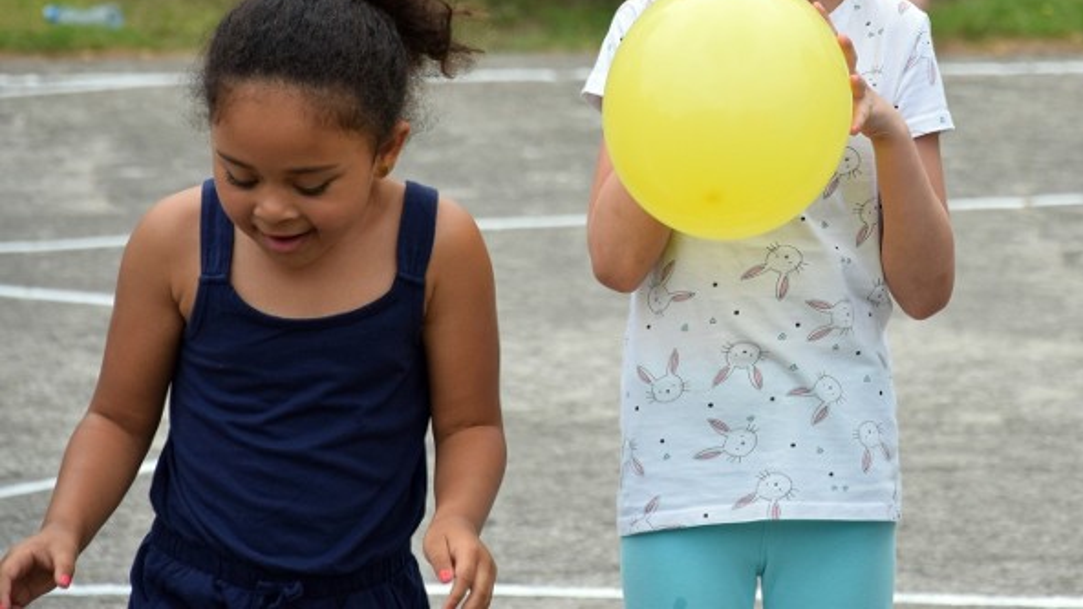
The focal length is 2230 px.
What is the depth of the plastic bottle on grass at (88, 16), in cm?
1041.4
